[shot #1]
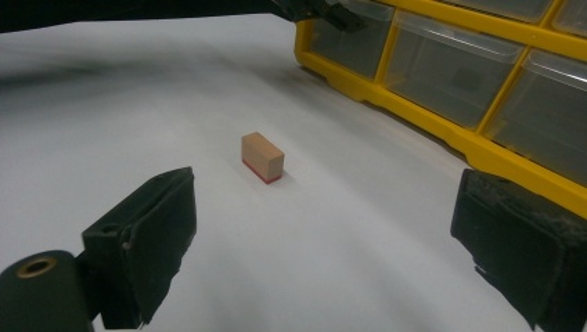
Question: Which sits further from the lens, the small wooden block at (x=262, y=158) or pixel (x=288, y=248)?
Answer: small wooden block at (x=262, y=158)

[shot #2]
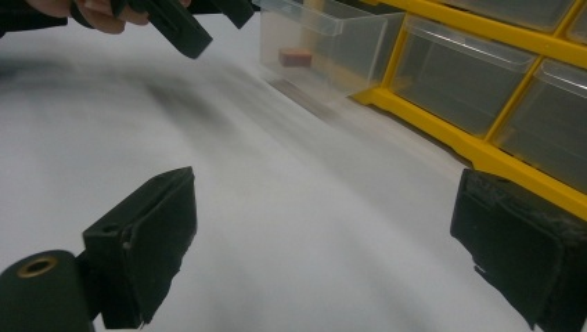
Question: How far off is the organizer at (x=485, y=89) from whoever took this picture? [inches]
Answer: 10.3

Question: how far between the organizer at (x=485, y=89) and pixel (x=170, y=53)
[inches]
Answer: 14.5

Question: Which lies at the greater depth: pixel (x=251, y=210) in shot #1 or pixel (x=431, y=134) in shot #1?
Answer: pixel (x=431, y=134) in shot #1

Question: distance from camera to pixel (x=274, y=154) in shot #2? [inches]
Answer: 10.3

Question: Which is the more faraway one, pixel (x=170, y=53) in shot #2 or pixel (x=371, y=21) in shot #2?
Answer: pixel (x=170, y=53) in shot #2

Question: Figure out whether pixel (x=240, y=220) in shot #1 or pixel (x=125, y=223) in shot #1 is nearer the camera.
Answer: pixel (x=125, y=223) in shot #1

